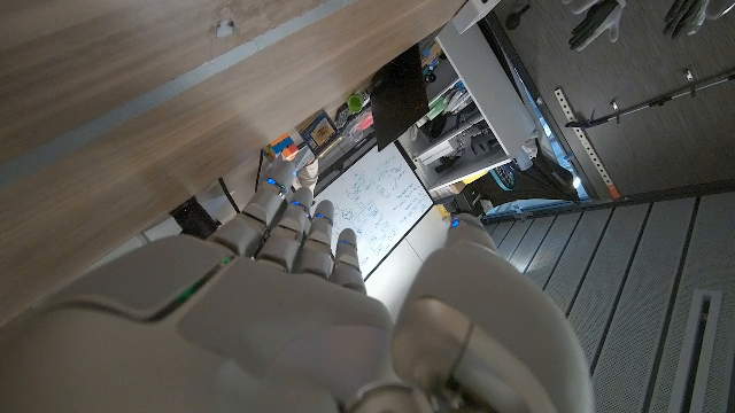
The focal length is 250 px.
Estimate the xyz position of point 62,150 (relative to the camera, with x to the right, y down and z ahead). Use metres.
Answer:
(-0.203, -0.039, 0.172)

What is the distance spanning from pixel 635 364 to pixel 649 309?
303 millimetres

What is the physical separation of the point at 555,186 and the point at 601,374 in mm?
1209

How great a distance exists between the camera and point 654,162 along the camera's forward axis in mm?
1665

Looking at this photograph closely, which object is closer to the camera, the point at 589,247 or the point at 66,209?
the point at 66,209

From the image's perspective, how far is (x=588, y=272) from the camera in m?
1.633

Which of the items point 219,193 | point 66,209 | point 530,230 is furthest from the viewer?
point 530,230

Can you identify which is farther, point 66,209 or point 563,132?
point 563,132

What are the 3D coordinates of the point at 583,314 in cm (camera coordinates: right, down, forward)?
(126.3, 53.9, 145.2)

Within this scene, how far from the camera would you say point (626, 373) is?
115.5cm

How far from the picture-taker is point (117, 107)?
175 mm

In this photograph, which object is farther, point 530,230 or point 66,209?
point 530,230

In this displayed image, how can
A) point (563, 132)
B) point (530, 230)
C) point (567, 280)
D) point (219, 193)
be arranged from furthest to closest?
point (530, 230) > point (563, 132) > point (567, 280) > point (219, 193)

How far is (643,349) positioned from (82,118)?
75.17 inches

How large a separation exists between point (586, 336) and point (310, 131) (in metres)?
1.711

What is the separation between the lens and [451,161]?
195.2 cm

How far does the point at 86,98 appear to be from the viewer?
6.07 inches

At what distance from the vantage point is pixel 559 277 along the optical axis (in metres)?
1.731

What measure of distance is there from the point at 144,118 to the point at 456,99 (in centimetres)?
180.3

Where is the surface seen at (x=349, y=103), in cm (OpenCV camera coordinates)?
(-3.8, -30.2, 76.2)

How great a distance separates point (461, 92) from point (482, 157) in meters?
0.427

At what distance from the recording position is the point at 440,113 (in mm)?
1816

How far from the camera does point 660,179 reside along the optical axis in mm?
1698
